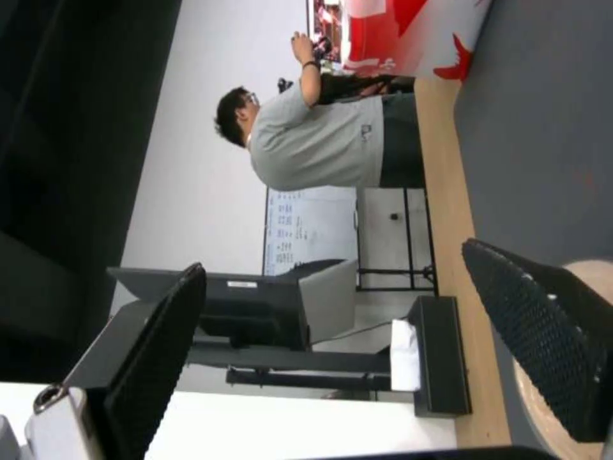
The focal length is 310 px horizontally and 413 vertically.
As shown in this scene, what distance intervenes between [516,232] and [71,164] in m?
3.993

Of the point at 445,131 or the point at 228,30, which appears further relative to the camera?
the point at 228,30

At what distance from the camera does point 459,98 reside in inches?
29.49

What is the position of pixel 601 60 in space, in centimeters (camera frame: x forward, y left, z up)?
(35.6, -34.4, 15.5)

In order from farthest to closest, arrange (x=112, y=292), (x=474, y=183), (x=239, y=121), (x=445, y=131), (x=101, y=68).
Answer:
(x=101, y=68)
(x=112, y=292)
(x=239, y=121)
(x=445, y=131)
(x=474, y=183)

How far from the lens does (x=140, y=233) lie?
3.398m

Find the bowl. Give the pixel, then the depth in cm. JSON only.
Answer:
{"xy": [590, 271], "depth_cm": 28.1}

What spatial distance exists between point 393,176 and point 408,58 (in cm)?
92.0

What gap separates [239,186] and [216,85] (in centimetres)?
120.8

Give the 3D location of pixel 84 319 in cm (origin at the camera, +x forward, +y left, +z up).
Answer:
(294.3, 211.0, -59.1)

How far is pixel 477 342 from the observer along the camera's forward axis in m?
0.661

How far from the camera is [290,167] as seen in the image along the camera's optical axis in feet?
4.991

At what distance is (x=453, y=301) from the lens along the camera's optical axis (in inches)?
29.66

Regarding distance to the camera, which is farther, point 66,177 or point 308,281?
point 66,177

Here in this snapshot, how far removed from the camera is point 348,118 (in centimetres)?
145.6

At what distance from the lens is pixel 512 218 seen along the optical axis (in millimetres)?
530

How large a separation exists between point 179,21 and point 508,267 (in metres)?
5.222

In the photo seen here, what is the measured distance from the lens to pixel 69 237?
120.52 inches
